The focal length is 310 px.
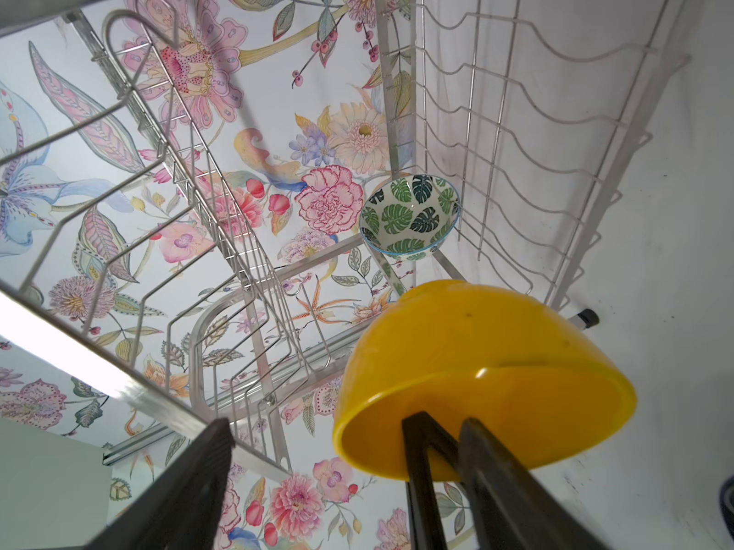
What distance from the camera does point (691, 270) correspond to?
0.761 ft

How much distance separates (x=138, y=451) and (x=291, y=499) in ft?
1.52

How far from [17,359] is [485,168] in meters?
0.84

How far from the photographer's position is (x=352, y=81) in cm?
45.4

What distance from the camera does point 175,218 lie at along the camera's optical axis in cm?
46.2

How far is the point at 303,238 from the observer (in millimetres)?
623

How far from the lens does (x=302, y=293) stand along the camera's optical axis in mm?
737

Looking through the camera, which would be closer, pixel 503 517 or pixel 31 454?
pixel 503 517

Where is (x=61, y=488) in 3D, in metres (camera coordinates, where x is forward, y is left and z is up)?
(0.672, 0.709, -0.465)

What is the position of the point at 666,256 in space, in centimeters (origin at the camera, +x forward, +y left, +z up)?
(24.3, -21.5, 1.3)

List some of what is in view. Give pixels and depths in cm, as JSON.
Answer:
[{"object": "green-leaf bowl", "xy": [410, 217], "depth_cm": 42.6}]

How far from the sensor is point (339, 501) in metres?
0.72

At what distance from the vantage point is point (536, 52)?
0.854 feet

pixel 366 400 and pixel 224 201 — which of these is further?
pixel 224 201

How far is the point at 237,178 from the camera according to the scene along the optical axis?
18.87 inches

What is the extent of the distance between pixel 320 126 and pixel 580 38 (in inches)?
13.62

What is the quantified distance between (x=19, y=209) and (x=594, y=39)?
2.127 ft

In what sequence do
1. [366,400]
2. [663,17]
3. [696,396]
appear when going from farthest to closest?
1. [696,396]
2. [663,17]
3. [366,400]
